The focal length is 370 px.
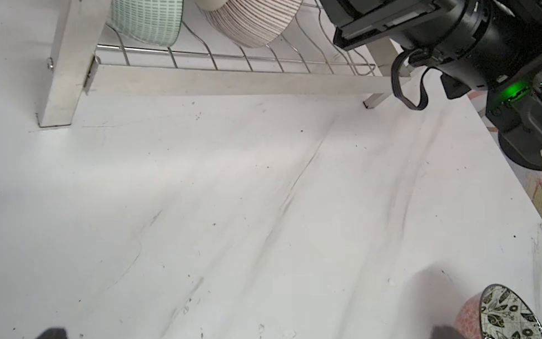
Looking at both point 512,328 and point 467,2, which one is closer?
point 467,2

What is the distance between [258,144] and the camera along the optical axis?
35.3 centimetres

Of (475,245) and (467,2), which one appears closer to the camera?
(467,2)

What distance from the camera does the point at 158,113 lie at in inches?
11.85

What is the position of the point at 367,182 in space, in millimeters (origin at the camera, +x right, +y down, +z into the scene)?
(107, 12, 428)

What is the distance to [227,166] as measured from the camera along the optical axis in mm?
322

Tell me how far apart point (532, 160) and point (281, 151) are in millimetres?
198

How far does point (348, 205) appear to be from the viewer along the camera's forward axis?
39.3cm

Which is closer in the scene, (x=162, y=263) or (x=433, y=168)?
(x=162, y=263)

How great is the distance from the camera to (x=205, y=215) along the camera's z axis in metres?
0.289

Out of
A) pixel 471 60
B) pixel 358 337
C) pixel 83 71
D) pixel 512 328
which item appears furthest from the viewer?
pixel 512 328

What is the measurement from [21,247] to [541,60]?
352mm

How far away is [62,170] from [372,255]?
0.286m

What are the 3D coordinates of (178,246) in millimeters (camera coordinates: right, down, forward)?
(-66, 50, 266)

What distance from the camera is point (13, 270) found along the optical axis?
0.670 feet

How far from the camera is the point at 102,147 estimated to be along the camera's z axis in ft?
0.856

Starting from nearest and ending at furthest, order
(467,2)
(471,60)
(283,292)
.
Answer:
(467,2)
(471,60)
(283,292)

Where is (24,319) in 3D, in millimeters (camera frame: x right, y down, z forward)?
(-132, 74, 200)

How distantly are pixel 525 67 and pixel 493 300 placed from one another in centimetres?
22.7

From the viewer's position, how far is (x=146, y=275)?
24.6 cm

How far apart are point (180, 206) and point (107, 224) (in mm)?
55

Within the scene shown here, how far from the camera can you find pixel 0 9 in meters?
0.256

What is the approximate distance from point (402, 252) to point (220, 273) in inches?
8.63
